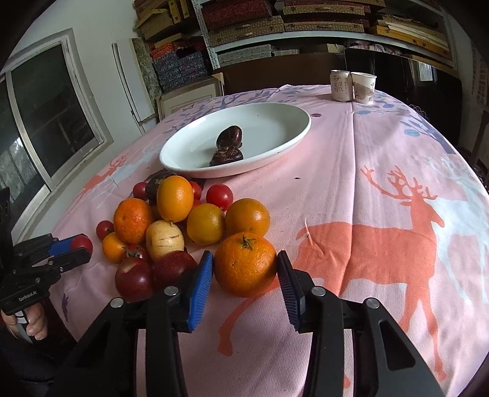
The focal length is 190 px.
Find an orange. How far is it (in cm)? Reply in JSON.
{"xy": [245, 259], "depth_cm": 11.1}
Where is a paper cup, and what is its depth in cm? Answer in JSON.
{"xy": [364, 81], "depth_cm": 33.0}
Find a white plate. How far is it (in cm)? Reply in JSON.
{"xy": [274, 129], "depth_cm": 31.7}
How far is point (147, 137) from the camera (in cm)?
51.3
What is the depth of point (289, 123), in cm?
30.4
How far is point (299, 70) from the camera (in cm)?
95.6
